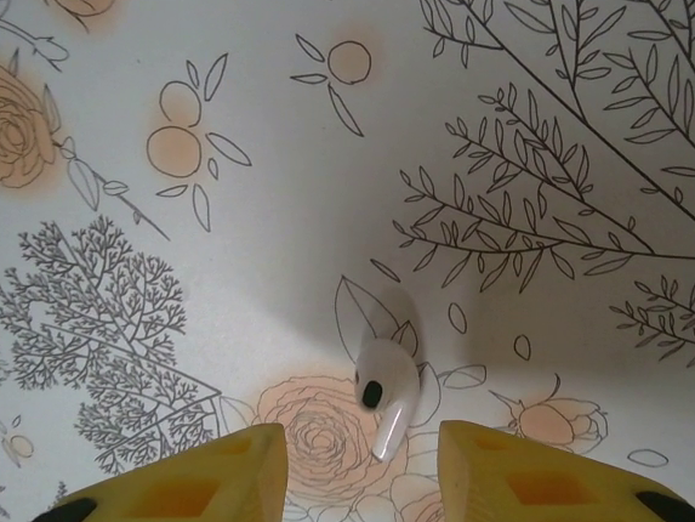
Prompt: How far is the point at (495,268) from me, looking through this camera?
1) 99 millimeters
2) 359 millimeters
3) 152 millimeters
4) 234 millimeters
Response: 1

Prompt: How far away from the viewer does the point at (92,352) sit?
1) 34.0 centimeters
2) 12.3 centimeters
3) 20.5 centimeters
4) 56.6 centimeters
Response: 2

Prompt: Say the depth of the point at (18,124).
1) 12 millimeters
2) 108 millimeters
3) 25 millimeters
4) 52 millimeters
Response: 2

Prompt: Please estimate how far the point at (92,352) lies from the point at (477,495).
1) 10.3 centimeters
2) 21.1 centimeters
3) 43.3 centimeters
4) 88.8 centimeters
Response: 1

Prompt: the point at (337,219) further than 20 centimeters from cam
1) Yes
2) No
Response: 2

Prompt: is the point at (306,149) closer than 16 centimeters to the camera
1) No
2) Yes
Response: 2

